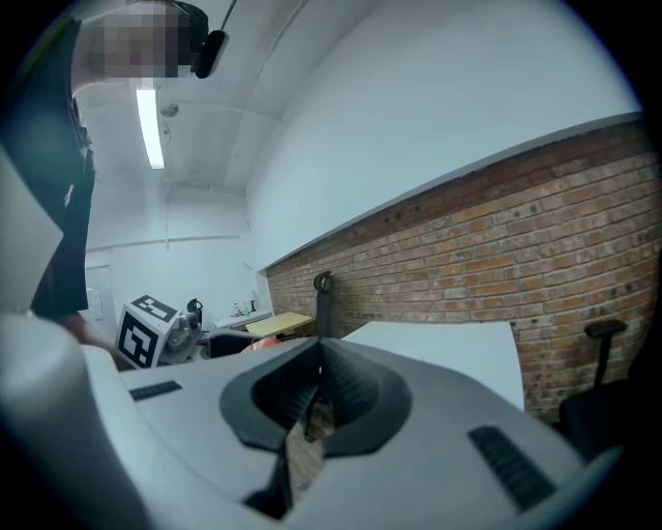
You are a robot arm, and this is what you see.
How much depth separates the point at (390,328) from the point at (305,253)?
Answer: 2.3 ft
Estimate how far the point at (245,305) lies from the point at (240,290) in the physical scene.
Answer: 0.8 ft
Distance from the point at (390,328) to the point at (228,228)?
Answer: 8.7 ft
